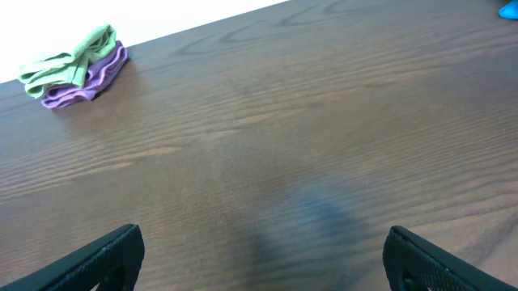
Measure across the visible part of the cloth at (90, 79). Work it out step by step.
Physical span ≈ 15.8 cm
Edges: (49, 108), (127, 55)
Span in the image = √((127 − 49)² + (108 − 55)²) = 94 px
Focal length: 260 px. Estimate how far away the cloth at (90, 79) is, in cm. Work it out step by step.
Depth = focal length × physical span ÷ span in the image = 260 × 15.8 ÷ 94 = 43.7 cm
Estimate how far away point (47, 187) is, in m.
0.31
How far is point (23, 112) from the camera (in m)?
0.45
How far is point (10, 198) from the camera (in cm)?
31.1
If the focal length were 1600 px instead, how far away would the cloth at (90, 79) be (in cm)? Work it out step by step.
Depth = focal length × physical span ÷ span in the image = 1600 × 15.8 ÷ 94 = 268.9 cm
